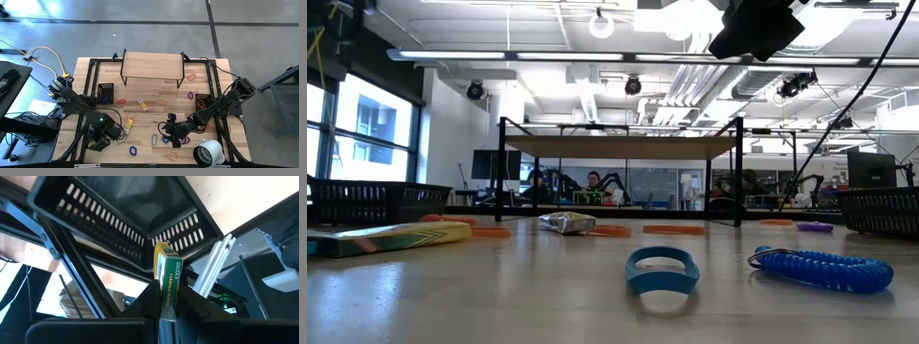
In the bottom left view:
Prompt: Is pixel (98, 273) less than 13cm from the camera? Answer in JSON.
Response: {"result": false}

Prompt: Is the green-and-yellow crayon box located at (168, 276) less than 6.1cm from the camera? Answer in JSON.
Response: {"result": false}

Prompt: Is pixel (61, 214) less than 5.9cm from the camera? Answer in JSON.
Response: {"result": false}

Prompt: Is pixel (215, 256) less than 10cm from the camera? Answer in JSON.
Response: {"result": false}

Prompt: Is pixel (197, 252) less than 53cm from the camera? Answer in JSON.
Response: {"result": true}

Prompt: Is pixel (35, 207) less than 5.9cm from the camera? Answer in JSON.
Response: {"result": false}

